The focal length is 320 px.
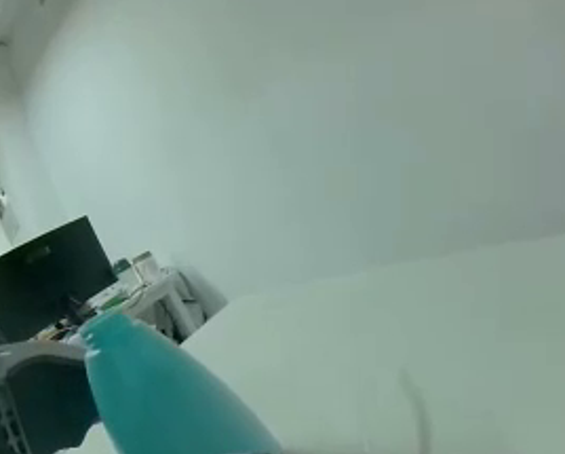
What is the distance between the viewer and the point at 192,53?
1324 millimetres

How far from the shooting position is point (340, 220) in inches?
48.17

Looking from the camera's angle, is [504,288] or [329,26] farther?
[329,26]

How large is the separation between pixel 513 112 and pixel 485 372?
958 millimetres

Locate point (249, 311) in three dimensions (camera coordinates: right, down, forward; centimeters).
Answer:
(-5.7, 13.7, 52.1)

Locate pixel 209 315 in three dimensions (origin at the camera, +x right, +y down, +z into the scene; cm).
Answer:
(-42.8, 49.2, 180.7)

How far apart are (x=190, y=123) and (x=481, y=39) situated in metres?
1.16

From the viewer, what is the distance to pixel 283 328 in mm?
410

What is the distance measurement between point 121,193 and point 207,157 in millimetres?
714

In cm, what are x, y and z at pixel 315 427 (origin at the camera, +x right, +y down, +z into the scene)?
(1.9, 15.0, 20.9)

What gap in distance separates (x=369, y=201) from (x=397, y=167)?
0.525 feet

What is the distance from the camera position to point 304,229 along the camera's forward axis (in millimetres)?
1317

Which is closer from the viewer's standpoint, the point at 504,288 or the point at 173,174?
the point at 504,288

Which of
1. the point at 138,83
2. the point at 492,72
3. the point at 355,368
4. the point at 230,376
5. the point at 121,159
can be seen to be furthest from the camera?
the point at 121,159

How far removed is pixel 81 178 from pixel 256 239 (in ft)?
4.43

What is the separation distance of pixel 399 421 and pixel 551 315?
16.4cm

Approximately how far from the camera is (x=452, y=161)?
0.95 meters

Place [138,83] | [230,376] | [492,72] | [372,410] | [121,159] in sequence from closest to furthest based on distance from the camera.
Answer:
[372,410], [230,376], [492,72], [138,83], [121,159]

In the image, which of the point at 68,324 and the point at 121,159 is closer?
the point at 68,324

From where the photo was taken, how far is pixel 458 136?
92.3cm

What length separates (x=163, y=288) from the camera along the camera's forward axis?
60.52 inches

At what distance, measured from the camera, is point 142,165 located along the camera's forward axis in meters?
1.67

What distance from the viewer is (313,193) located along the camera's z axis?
4.101ft
